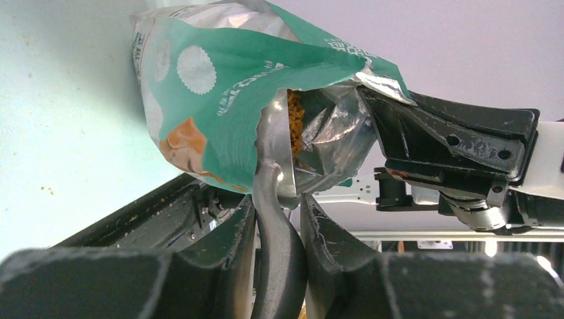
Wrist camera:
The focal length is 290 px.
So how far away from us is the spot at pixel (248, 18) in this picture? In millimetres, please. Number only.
202
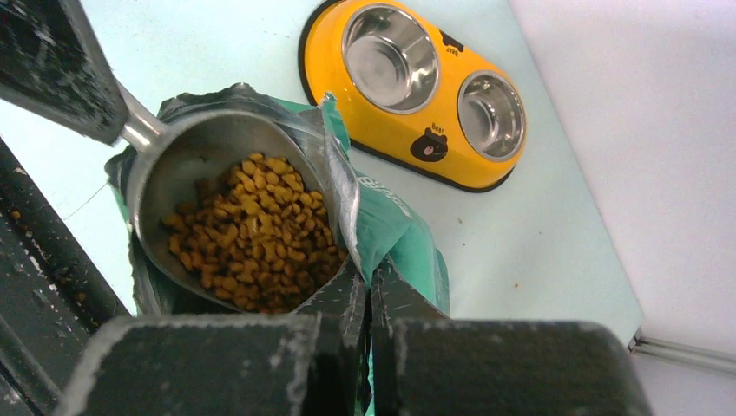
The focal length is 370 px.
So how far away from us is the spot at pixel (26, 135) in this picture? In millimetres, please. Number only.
325
